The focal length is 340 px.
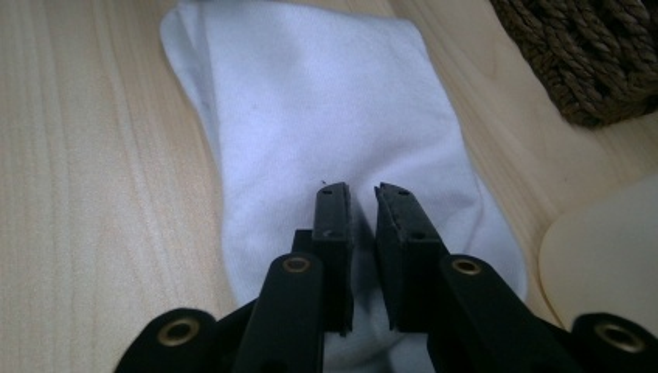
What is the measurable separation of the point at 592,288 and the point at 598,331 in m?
0.076

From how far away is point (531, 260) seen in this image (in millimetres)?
122

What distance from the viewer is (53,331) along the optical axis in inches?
4.10

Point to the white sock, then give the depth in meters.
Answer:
(326, 132), 0.094 meters

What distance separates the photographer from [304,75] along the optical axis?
0.319 feet

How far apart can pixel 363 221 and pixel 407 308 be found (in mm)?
29

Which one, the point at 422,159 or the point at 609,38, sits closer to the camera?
the point at 422,159

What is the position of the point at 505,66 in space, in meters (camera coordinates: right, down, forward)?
(0.081, -0.055, 0.153)

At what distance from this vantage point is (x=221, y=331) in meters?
0.057

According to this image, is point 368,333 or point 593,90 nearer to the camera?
point 368,333

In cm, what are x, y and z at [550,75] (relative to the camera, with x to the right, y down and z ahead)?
(9.5, -4.8, 14.3)

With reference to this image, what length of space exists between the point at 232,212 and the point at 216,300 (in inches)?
1.49

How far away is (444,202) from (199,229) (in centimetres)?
8.2

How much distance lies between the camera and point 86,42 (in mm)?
143

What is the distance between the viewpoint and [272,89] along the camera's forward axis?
3.82 inches

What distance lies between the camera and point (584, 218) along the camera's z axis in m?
0.122

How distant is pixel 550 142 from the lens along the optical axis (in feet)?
0.461

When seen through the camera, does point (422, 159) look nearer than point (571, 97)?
Yes
